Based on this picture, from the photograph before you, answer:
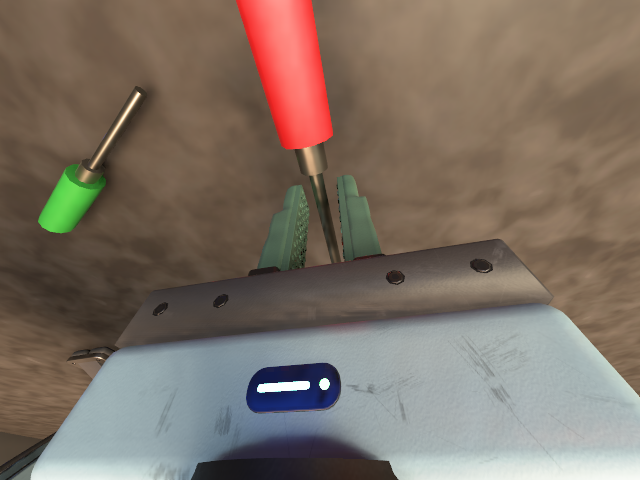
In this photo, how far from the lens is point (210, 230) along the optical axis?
0.27 meters

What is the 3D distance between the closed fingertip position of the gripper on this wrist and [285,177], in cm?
8.9

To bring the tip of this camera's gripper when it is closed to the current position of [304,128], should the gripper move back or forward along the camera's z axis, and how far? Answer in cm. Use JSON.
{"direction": "back", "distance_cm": 4.7}

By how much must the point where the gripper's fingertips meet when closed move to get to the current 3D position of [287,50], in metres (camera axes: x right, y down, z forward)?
(-0.014, -0.041, -0.065)

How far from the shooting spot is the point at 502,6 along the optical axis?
0.481 ft

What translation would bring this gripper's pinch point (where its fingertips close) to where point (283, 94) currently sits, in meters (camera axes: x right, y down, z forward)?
(-0.017, -0.030, -0.056)

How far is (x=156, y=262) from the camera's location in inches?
12.09

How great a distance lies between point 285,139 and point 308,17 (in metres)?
0.04

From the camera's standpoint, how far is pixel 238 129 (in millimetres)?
197

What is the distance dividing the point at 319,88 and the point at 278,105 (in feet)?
0.06

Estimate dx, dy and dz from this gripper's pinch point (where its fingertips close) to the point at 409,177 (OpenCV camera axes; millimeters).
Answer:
(87, -31, 74)

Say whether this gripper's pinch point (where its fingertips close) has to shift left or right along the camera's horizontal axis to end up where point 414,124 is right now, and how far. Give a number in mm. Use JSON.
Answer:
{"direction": "right", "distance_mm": 79}

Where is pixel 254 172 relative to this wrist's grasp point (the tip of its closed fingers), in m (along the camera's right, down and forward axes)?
(-0.066, -0.036, 0.072)

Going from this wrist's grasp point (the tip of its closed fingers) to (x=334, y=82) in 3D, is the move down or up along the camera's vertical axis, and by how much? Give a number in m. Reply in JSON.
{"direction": "up", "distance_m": 0.091}

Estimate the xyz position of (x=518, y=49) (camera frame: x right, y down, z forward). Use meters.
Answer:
(0.140, -0.135, 0.160)

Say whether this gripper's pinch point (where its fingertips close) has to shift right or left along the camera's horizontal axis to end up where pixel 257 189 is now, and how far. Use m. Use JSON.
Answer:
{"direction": "left", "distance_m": 0.066}

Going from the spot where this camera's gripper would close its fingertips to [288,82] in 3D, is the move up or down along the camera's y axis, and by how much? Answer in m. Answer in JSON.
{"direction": "up", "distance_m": 0.033}

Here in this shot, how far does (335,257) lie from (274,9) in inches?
5.25

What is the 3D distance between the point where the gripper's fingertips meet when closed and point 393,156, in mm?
102

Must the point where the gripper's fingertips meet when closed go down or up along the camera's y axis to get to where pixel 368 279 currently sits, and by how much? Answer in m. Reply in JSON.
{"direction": "down", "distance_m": 0.041}
